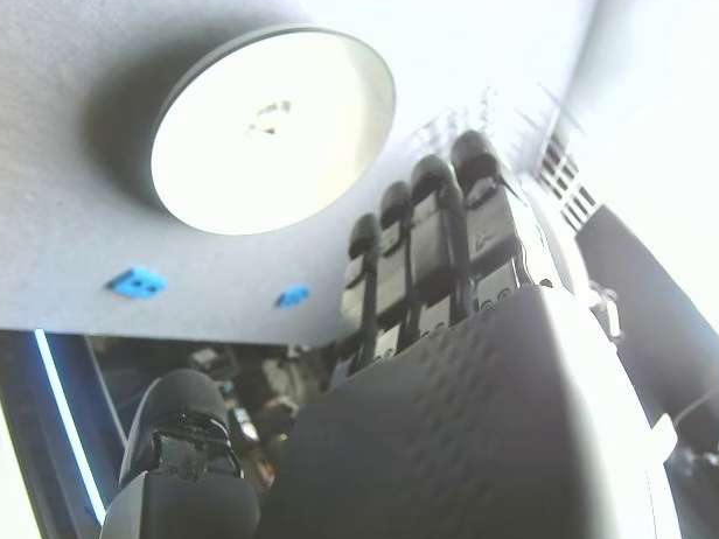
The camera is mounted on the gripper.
**Which is at less depth: point column 84, row 475 or point column 161, row 89?**
point column 161, row 89

**am i right that point column 102, row 445 is further from camera than point column 430, row 12**
yes

**Let me know the depth of point column 692, row 456. Round it.**
52cm

**am i right that point column 703, row 163 is further from camera than point column 16, row 60**
yes

